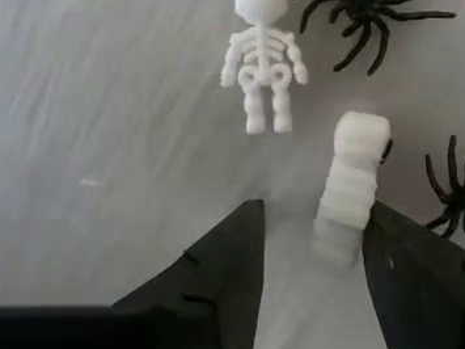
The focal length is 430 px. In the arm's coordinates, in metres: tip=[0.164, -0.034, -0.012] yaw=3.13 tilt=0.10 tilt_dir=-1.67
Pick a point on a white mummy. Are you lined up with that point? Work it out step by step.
White mummy: pixel (354, 183)
Spot straight below the gripper: (314, 219)
Offset right in the image ≈ 0.008 m
Offset up in the image ≈ 0.014 m
Image right, in the arm's axes = (cos(yaw), sin(yaw)) = (cos(3.13), sin(3.13)) = (-1.000, 0.012)
Image up, in the arm's axes = (-sin(yaw), cos(yaw)) = (-0.012, -1.000)
Move = offset right × image right + offset up × image up = 0.008 × (-1.000, 0.012) + 0.014 × (-0.012, -1.000) = (-0.008, -0.014) m
Target = tip + move = (0.164, -0.034) + (-0.008, -0.014) = (0.156, -0.048) m
Distance to move = √((-0.008)² + (-0.014)²) = 0.016 m
Lined up (within 0.02 m)? 0.016 < 0.02, so yes
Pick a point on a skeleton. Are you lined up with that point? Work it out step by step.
Skeleton: pixel (263, 46)
Spot straight below the gripper: (314, 219)
Offset right in the image ≈ -0.012 m
Offset up in the image ≈ 0.043 m
Image right, in the arm's axes = (cos(yaw), sin(yaw)) = (cos(3.13), sin(3.13)) = (-1.000, 0.012)
Image up, in the arm's axes = (-sin(yaw), cos(yaw)) = (-0.012, -1.000)
Move = offset right × image right + offset up × image up = -0.012 × (-1.000, 0.012) + 0.043 × (-0.012, -1.000) = (0.011, -0.043) m
Target = tip + move = (0.164, -0.034) + (0.011, -0.043) = (0.175, -0.077) m
Distance to move = √(0.011² + (-0.043)²) = 0.044 m
Lined up (within 0.02 m)? 0.044 ≥ 0.02, so no
